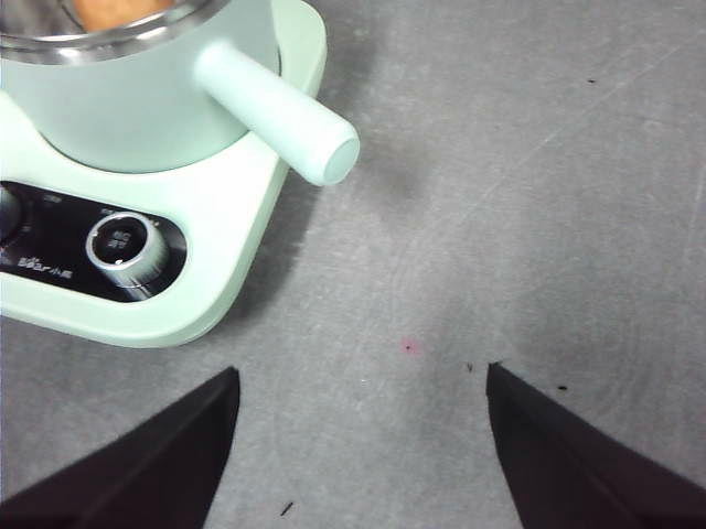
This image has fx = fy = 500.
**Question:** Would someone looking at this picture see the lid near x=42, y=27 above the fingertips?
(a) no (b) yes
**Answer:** (b)

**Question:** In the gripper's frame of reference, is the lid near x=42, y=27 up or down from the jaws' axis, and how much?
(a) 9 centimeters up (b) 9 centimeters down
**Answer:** (a)

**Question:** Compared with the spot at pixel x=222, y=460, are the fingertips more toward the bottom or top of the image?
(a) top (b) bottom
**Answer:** (a)

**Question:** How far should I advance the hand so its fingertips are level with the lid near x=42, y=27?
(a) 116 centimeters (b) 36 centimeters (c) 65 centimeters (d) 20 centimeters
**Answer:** (d)

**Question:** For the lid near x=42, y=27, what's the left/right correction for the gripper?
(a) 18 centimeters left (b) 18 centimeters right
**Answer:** (a)

